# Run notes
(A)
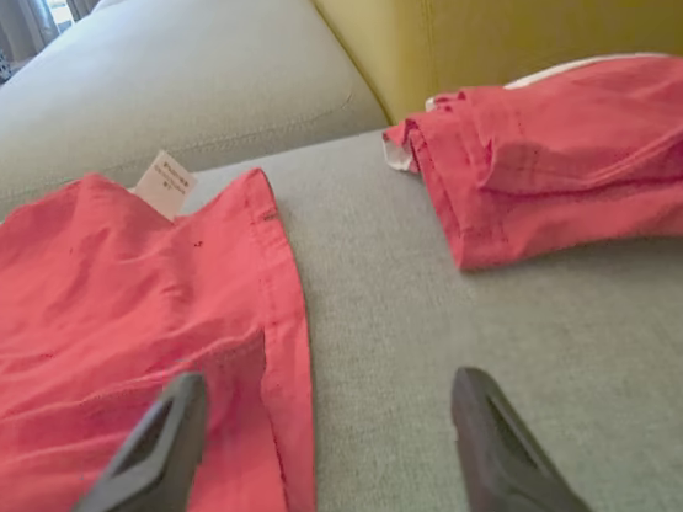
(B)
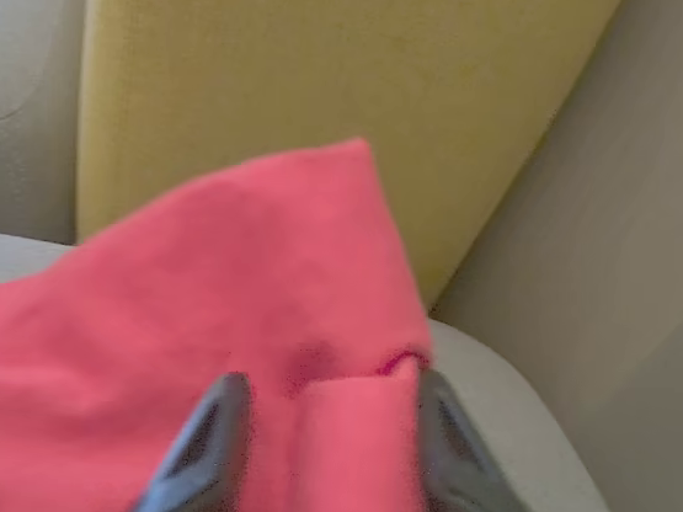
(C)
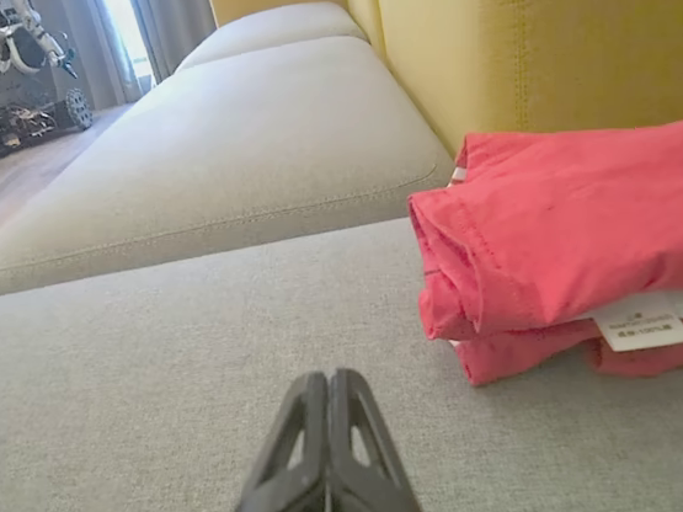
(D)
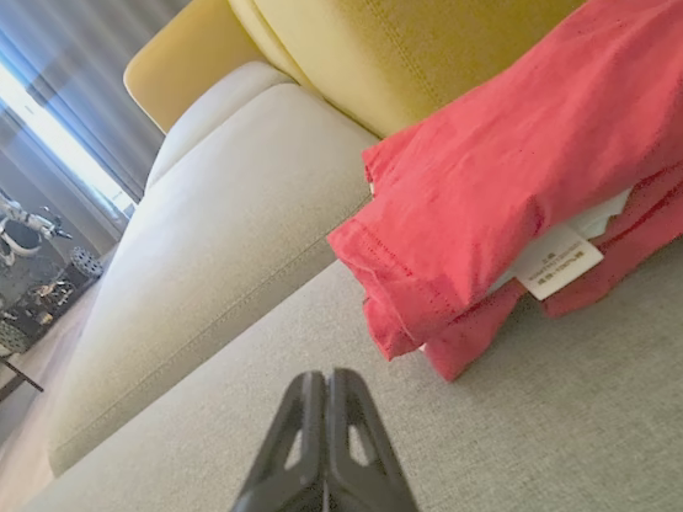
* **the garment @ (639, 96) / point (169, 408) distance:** 0.35 m.
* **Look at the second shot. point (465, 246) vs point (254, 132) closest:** Point (254, 132).
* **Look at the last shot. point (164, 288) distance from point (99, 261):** 3.18 m.
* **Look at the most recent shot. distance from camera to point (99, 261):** 3.66 m.
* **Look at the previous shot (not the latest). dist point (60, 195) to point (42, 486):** 0.59 m.
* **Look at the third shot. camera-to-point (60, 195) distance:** 0.75 m.
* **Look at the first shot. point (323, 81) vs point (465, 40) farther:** Point (323, 81).
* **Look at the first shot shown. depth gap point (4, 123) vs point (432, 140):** 0.47 m.
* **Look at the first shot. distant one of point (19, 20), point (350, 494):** Point (19, 20).
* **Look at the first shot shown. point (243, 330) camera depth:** 0.23 m.
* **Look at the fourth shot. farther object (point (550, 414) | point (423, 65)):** Point (423, 65).
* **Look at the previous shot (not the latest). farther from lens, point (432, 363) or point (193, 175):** Point (193, 175).
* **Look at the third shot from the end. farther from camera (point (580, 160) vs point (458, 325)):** Point (458, 325).
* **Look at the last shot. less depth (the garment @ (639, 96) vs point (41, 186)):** The garment @ (639, 96).
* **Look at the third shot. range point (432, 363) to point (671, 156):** 0.13 m.
